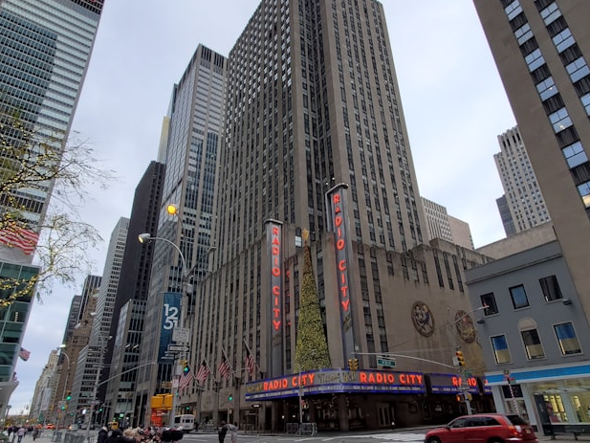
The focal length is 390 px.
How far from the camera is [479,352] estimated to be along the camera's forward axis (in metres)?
51.7

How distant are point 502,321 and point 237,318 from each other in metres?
42.6

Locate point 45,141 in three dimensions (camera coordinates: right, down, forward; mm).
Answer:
(-6638, -2118, 10685)

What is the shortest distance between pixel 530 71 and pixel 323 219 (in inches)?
1456

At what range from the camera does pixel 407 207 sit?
72.6 meters

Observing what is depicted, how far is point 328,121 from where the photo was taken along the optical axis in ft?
234

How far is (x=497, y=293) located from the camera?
3194 centimetres

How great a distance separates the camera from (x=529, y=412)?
28.0 metres

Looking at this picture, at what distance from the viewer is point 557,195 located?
31.0m

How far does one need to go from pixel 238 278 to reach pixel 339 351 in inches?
1051

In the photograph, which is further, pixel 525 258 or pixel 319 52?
pixel 319 52

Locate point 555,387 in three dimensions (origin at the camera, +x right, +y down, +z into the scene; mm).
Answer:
(18626, 11922, 26760)

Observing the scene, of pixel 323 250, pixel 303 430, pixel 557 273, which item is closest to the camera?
pixel 557 273

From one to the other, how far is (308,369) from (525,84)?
36.0 meters

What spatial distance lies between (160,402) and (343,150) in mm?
52382

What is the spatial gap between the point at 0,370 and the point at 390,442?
55.7 m

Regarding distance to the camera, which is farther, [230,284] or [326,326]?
[230,284]

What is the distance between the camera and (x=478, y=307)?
32.4 metres

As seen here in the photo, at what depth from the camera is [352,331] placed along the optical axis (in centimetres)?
4448

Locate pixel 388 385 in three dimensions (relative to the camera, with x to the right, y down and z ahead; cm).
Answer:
(1072, 1860, 4305)

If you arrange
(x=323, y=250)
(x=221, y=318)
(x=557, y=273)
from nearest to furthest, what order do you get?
(x=557, y=273) → (x=323, y=250) → (x=221, y=318)

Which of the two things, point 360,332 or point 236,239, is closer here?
point 360,332

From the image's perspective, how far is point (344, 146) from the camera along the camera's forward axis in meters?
67.8
